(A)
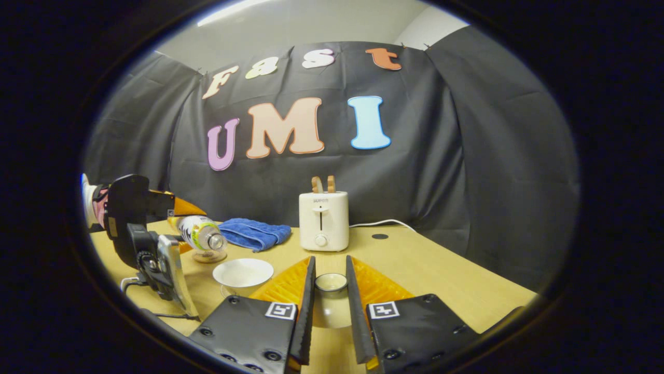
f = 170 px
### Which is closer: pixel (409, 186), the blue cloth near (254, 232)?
the blue cloth near (254, 232)

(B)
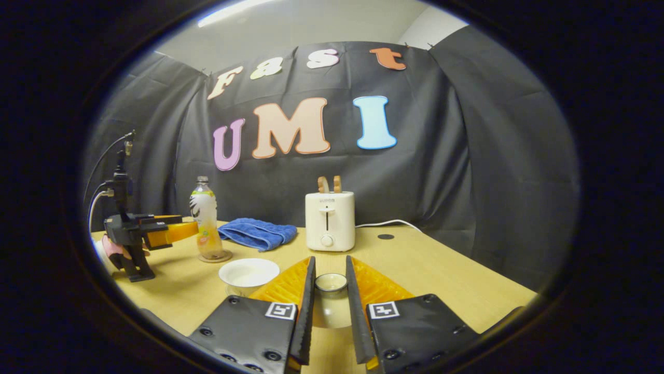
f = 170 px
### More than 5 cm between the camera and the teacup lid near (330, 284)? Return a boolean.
true

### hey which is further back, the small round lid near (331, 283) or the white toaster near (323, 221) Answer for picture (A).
the white toaster

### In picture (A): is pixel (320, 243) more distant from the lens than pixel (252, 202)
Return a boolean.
false

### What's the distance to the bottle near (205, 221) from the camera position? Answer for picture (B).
31 cm

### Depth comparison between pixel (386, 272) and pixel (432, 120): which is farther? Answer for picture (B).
pixel (432, 120)

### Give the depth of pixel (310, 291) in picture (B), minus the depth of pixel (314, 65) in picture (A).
-68 cm

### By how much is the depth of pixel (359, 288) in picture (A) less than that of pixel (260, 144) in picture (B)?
72 cm

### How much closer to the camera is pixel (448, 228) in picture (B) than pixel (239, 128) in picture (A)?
15 cm

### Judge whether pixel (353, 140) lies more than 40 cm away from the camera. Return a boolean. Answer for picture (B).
true

